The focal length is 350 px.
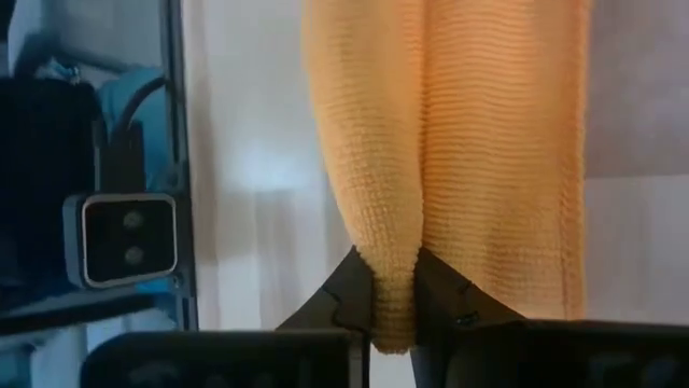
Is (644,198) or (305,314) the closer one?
(305,314)

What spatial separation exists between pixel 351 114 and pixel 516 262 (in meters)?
0.069

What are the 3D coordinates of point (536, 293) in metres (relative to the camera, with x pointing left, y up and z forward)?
(-0.060, -0.031, 0.110)

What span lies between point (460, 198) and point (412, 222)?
2.2cm

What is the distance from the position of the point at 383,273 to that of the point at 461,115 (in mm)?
58

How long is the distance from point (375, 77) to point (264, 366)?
0.089 metres

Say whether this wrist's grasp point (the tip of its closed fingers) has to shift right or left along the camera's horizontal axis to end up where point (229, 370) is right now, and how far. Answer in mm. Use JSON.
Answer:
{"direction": "left", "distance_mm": 22}

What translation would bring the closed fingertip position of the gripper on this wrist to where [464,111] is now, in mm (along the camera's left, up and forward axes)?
(-28, 46, 3)

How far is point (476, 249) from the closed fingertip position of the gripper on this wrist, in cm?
3.0

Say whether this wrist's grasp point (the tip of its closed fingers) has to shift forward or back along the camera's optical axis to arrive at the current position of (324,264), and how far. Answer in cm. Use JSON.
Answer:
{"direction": "forward", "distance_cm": 4.8}

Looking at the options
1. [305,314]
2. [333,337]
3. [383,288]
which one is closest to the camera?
[333,337]

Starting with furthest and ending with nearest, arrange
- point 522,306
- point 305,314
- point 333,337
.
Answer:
point 522,306, point 305,314, point 333,337

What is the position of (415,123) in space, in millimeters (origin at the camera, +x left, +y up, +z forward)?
(-22, 23, 110)

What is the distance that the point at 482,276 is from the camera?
109 mm

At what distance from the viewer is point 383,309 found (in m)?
0.085

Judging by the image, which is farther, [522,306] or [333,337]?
[522,306]

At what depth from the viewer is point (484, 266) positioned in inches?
4.30

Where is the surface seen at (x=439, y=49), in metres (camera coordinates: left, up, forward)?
(-0.031, 0.049, 0.116)

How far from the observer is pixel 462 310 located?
64mm

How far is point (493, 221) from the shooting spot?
0.110m

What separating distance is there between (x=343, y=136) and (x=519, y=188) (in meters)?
0.058

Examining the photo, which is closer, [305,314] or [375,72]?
[305,314]

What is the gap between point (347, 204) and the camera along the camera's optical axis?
99 mm

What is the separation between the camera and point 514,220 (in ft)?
0.360

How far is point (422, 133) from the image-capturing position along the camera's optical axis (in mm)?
114

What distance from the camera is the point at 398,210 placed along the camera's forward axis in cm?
9.9
